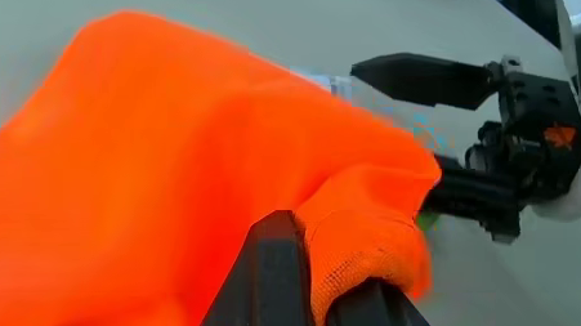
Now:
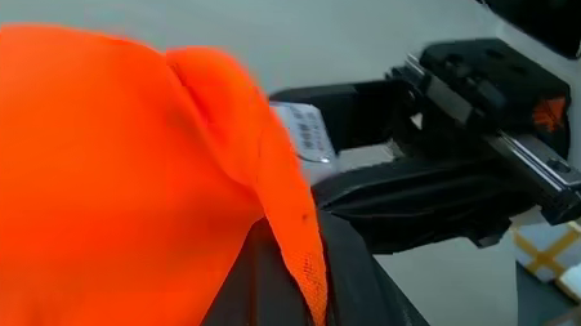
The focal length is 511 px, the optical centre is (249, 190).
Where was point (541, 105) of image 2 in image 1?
moved
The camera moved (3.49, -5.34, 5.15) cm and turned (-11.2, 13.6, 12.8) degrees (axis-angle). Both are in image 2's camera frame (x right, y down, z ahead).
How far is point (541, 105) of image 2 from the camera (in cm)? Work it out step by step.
Same point in image 1: it moved, so can't triangulate
Depth by eye ≈ 14.8 cm
